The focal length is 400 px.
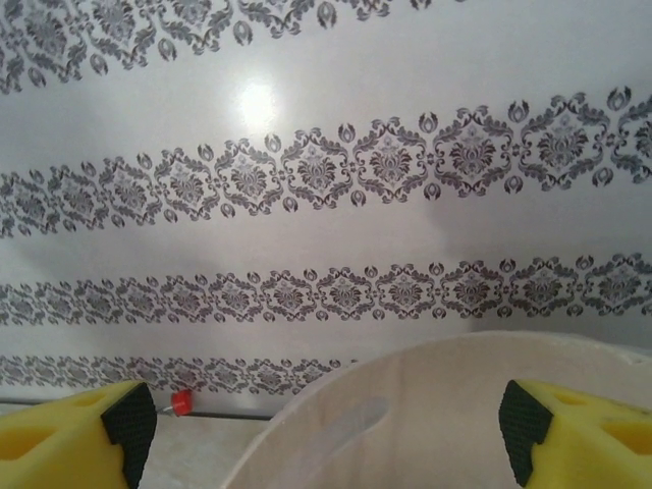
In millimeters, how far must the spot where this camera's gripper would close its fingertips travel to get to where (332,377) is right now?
115

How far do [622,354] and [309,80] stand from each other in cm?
24.5

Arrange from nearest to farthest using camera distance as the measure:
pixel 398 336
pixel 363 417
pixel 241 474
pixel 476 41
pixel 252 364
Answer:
pixel 241 474
pixel 363 417
pixel 476 41
pixel 398 336
pixel 252 364

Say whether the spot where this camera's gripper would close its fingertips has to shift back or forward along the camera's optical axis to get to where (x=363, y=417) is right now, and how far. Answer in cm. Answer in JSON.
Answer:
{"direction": "forward", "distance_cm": 13.4}

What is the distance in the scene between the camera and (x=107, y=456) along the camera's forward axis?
7.5 centimetres

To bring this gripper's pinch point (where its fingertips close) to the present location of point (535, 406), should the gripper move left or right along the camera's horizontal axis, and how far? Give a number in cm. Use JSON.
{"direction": "right", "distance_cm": 4.1}

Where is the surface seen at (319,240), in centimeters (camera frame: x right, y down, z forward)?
(-0.6, -0.7, 36.4)

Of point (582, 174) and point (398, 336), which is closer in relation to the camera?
point (582, 174)

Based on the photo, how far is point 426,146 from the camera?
0.295 meters

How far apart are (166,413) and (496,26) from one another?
23.40 inches

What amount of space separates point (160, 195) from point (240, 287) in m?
0.121

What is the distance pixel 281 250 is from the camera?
0.378 metres

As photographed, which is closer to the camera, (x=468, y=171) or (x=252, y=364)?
(x=468, y=171)

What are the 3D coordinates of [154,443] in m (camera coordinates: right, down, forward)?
(-0.232, 0.262, 0.535)

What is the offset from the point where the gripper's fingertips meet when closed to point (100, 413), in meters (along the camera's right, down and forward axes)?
(-0.043, -0.005, -0.019)

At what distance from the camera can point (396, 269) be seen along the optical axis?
0.368 m

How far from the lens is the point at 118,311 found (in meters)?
0.475

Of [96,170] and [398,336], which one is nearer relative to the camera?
[96,170]

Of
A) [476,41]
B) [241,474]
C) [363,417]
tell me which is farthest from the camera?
[476,41]

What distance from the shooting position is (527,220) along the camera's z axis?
31.6 cm

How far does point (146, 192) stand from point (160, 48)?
12.9 centimetres

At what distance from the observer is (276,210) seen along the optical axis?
0.352 metres

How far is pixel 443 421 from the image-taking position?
24.0 cm

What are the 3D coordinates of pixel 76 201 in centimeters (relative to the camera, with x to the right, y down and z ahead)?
(-24.2, -4.6, 38.5)

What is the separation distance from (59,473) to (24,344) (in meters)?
0.631

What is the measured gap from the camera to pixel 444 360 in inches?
8.50

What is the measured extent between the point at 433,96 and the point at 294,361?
0.329 metres
